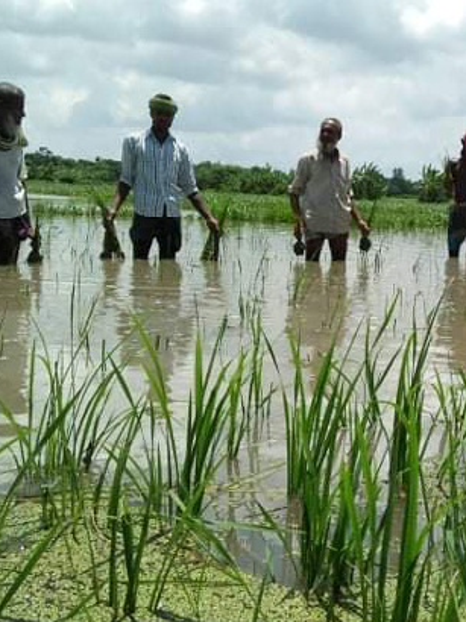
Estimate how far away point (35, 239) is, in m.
7.594
